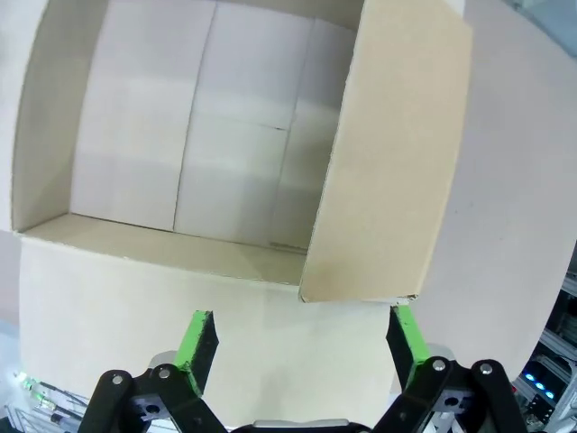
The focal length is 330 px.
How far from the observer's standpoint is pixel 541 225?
0.390 m

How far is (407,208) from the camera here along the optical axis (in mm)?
221

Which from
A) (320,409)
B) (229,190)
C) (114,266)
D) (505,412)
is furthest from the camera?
(229,190)

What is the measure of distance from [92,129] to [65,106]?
4.3 cm

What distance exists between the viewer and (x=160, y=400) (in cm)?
8.9

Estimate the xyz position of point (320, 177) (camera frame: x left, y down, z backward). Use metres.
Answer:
(-0.032, -0.049, -0.330)

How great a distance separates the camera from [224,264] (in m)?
0.263

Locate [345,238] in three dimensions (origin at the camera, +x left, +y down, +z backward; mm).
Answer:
(-35, 8, -201)

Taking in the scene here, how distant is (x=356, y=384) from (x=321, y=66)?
12.25 inches

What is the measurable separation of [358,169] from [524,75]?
362mm

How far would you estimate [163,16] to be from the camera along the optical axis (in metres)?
0.270

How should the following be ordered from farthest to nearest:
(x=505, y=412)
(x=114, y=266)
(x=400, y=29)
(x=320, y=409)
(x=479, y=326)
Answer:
(x=479, y=326), (x=320, y=409), (x=114, y=266), (x=400, y=29), (x=505, y=412)

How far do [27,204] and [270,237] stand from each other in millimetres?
245

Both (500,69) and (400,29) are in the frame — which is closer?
(400,29)

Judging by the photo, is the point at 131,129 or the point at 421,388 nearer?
the point at 421,388

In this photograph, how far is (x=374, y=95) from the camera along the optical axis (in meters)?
0.180

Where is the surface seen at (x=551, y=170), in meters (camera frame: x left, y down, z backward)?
(-0.393, -0.083, -0.372)

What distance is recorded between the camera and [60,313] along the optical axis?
226 mm

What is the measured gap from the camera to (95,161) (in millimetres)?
297

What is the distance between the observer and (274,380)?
0.258m

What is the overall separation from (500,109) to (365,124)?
0.291 m

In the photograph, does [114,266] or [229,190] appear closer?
[114,266]

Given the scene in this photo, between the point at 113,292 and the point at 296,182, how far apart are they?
7.94 inches
